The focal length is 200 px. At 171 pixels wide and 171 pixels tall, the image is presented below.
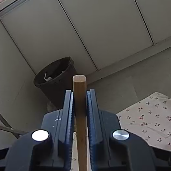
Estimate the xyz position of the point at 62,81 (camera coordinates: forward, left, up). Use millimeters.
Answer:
(1053, 121, 20)

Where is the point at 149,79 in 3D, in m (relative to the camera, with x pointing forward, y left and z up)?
(1.142, -0.374, 0.028)

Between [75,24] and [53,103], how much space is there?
1.608 ft

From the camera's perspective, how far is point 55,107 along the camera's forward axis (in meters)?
1.20

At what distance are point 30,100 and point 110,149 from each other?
3.810 ft

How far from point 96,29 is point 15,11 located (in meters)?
0.51

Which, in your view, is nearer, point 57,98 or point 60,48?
point 57,98

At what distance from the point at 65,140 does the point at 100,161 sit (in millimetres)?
18

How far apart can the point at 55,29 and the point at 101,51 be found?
33.0 centimetres

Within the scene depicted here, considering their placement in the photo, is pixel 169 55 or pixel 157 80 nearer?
pixel 157 80

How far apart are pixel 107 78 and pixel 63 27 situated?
0.46m

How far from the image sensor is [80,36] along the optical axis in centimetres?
120.3

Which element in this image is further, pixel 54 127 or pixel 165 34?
pixel 165 34

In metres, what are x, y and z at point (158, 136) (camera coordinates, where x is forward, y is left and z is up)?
(0.484, -0.186, -0.138)

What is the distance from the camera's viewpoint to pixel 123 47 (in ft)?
4.07

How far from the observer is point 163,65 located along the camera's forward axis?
1.17 metres

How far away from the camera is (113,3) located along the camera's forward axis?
1.08 meters

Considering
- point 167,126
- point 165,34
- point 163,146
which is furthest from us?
point 165,34

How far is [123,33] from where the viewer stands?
1.19 meters

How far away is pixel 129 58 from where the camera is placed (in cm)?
128.7

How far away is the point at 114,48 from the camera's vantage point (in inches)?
49.05

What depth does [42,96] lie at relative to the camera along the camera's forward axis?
133.7 cm

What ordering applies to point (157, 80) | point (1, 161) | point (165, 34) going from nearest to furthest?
1. point (1, 161)
2. point (157, 80)
3. point (165, 34)
